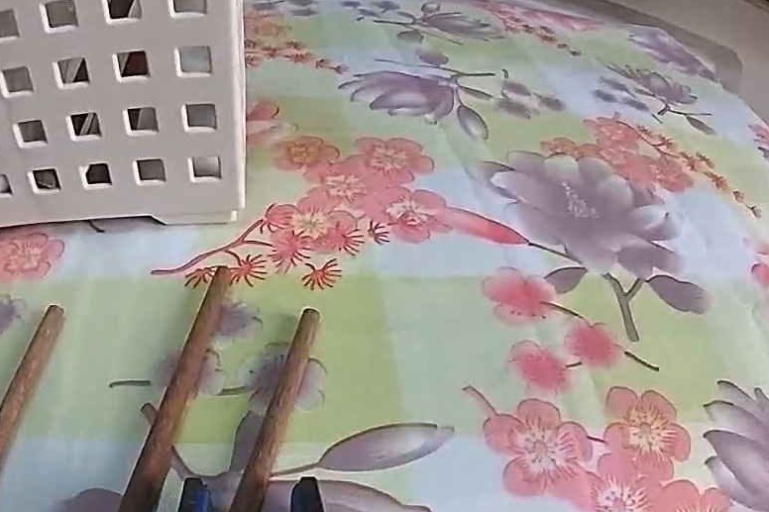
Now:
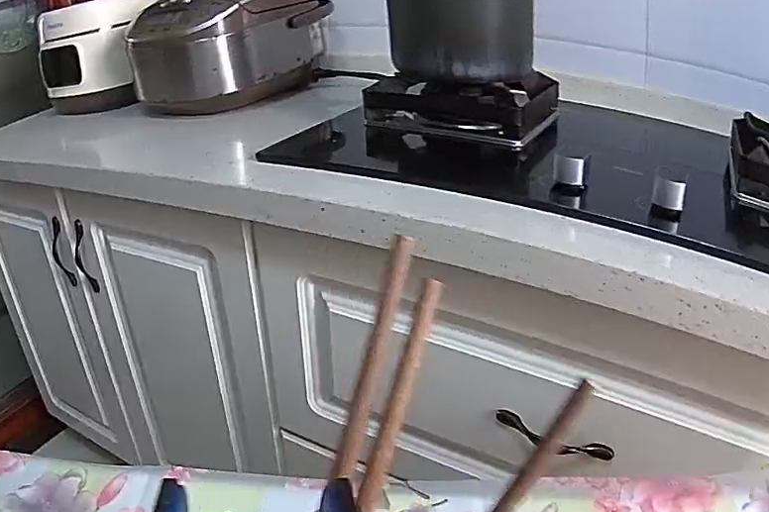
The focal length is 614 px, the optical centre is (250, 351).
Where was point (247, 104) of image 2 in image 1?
out of view
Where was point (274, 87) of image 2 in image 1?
out of view
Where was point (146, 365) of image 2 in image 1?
hidden
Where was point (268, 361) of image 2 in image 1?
hidden
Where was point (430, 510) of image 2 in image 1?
[309, 0]
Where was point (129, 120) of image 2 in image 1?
out of view
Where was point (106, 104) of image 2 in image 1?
out of view
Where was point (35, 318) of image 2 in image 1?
out of view
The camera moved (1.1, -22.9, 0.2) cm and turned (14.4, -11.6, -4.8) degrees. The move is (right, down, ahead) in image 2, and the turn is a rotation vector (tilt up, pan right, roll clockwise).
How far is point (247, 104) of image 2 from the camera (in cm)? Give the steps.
Match in image 1: out of view, so can't triangulate
Estimated depth ≈ 92.5 cm
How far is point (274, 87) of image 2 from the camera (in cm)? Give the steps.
Match in image 1: out of view, so can't triangulate
Estimated depth ≈ 93.0 cm
